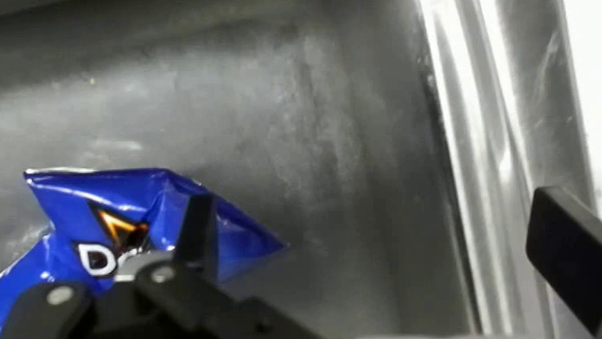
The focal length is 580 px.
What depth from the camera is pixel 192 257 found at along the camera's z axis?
12.5 cm

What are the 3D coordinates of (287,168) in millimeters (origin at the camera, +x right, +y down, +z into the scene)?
(-8, -1, 338)

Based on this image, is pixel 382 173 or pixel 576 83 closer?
pixel 576 83

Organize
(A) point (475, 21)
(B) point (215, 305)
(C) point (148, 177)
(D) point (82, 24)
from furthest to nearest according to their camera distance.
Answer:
(D) point (82, 24)
(C) point (148, 177)
(A) point (475, 21)
(B) point (215, 305)

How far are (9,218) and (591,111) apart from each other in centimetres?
29.4

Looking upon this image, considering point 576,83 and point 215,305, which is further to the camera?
point 576,83

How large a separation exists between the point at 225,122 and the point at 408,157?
0.119 m

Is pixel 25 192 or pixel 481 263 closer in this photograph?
pixel 481 263

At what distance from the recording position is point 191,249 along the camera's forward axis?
5.05 inches

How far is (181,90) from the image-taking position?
0.322 meters

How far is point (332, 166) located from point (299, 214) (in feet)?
0.112

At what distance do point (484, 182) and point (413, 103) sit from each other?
4.0 centimetres

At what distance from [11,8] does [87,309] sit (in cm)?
22.0

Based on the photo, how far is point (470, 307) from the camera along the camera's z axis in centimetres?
23.7

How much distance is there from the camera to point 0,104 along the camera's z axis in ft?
1.012

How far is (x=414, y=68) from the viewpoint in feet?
0.718

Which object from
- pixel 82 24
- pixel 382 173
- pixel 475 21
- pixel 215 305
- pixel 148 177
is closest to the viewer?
pixel 215 305

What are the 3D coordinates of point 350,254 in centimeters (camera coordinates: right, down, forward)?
(2.9, 5.0, 35.0)

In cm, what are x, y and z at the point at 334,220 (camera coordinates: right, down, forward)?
(1.9, 3.0, 34.6)

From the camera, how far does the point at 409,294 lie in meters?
0.353

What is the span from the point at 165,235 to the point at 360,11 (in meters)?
0.136

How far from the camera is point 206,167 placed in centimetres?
33.2

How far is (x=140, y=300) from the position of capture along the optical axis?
0.362ft
